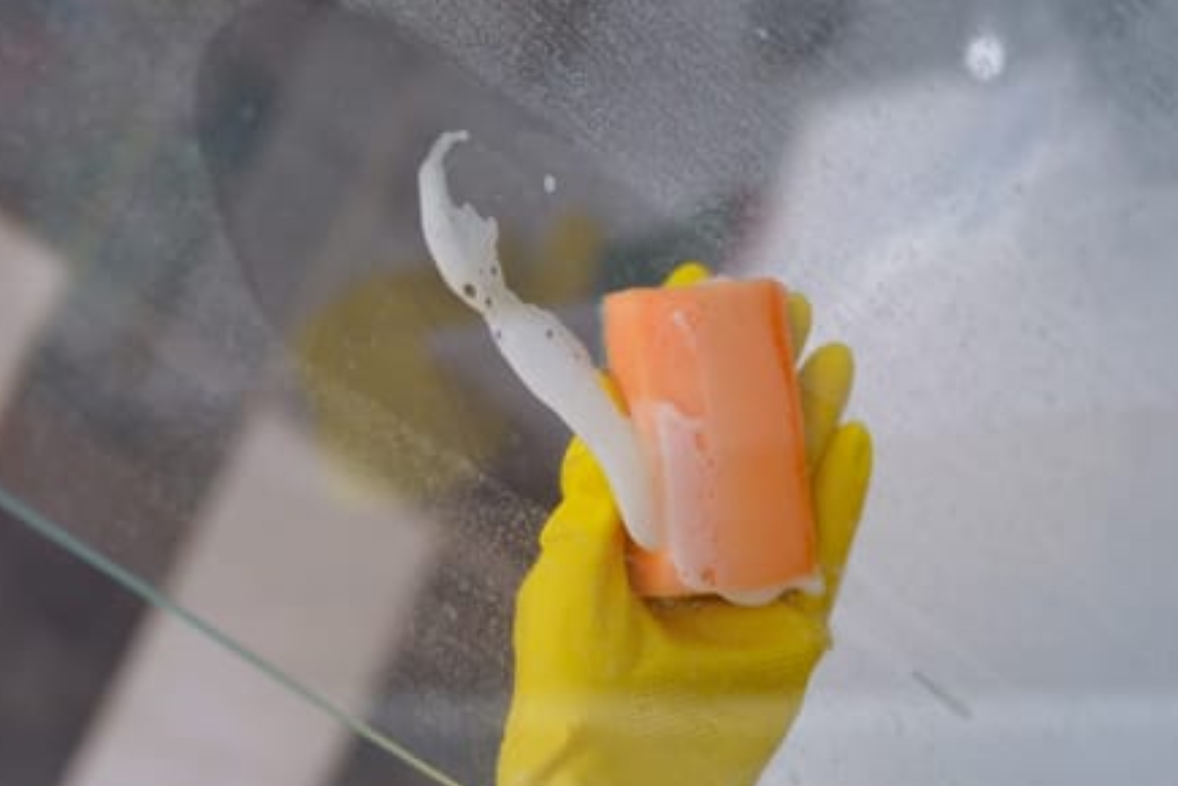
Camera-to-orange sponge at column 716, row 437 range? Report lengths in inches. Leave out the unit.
29.1
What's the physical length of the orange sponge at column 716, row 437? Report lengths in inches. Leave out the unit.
4.1
